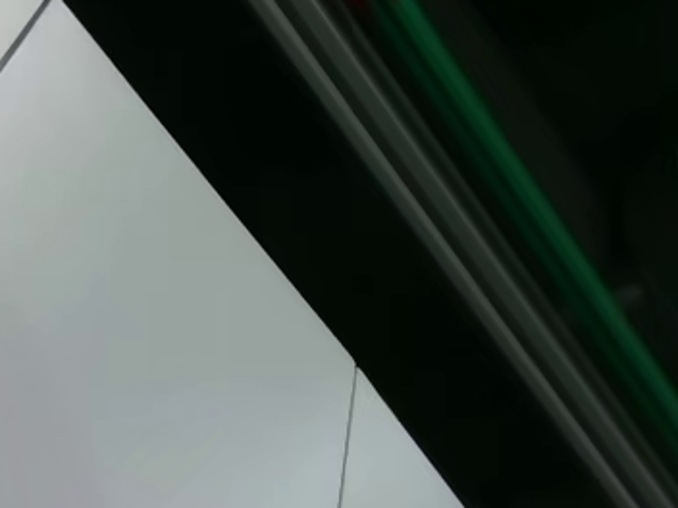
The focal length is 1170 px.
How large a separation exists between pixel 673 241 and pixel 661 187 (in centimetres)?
12.6

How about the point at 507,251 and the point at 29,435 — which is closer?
the point at 29,435

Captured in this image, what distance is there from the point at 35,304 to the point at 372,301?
2052 millimetres

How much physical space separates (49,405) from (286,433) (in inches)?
9.98

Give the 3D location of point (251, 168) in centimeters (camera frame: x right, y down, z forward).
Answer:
(-19.0, -18.8, 255.0)

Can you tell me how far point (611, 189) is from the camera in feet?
9.323

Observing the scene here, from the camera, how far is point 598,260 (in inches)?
103.26

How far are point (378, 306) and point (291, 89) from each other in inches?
23.46

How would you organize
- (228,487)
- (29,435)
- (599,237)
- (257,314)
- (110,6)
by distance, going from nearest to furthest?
(29,435) → (228,487) → (257,314) → (110,6) → (599,237)

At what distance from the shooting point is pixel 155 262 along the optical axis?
80.9 centimetres

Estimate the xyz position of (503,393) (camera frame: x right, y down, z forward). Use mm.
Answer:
(379, 325, 2780)

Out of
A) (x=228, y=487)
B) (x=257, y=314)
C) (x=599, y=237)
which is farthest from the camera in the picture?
(x=599, y=237)

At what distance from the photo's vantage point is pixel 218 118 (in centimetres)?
248.7

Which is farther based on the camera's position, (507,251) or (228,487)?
(507,251)

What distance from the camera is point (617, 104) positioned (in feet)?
8.902

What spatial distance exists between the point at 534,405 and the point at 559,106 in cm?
69.1

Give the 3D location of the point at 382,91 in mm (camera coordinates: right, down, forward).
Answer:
(82, -313, 2278)

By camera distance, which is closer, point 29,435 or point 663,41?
point 29,435

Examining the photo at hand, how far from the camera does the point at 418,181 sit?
2356mm

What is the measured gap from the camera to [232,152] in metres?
2.538

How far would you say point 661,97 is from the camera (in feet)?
8.800

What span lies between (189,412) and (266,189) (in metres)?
1.831

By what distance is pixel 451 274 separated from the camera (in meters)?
2.439
